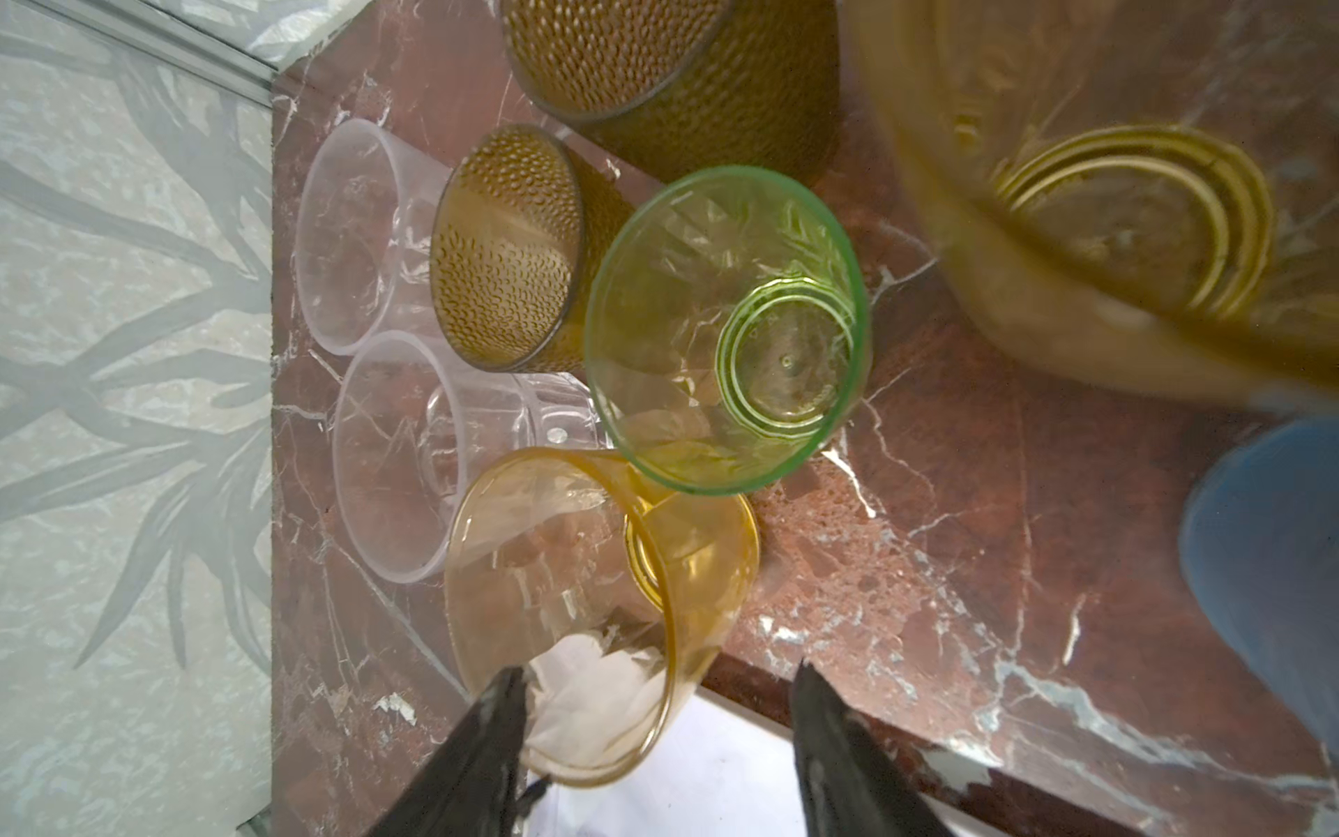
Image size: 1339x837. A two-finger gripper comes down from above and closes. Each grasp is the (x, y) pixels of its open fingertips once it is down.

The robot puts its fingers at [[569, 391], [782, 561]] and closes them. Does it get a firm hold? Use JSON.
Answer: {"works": true}

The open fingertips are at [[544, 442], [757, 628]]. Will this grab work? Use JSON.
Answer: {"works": true}

